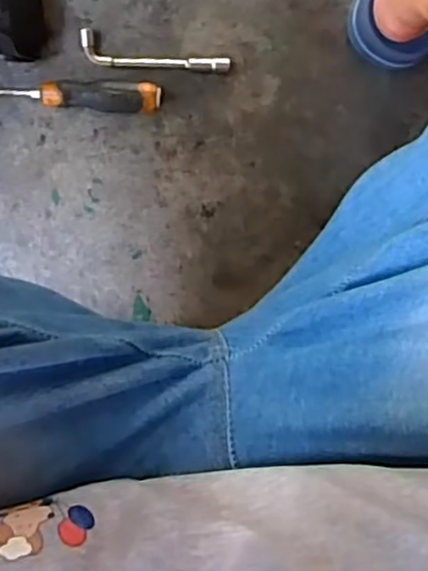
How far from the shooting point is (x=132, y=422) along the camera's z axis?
1.211 ft

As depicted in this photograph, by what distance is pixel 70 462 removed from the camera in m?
0.351

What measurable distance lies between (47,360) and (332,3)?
48.5 centimetres

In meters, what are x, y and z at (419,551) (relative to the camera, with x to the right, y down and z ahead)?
(0.079, 0.101, 0.273)

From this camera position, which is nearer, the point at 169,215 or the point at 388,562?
the point at 388,562

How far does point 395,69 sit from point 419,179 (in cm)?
34.8

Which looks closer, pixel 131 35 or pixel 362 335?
pixel 362 335

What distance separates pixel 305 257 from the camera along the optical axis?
1.383 ft

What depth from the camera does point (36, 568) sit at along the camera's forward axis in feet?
0.955

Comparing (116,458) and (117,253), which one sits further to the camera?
(117,253)

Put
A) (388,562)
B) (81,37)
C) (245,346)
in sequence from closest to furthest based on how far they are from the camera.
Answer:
(388,562) → (245,346) → (81,37)

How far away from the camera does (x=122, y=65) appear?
2.039 ft

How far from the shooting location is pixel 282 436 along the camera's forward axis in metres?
0.375

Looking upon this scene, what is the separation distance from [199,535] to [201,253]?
39.3cm

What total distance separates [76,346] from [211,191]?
36.0cm

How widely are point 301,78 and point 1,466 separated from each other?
48.2 centimetres

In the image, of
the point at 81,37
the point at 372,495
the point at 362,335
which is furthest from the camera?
the point at 81,37

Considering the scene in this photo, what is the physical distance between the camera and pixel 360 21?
2.075 feet

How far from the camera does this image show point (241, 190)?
672mm

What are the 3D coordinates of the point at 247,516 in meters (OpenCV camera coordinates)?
(0.016, 0.112, 0.341)

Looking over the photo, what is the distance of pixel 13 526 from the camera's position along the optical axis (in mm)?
306

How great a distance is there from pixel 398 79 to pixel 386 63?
0.020m

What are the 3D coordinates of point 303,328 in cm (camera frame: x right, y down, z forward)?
(4.9, 2.3, 37.4)
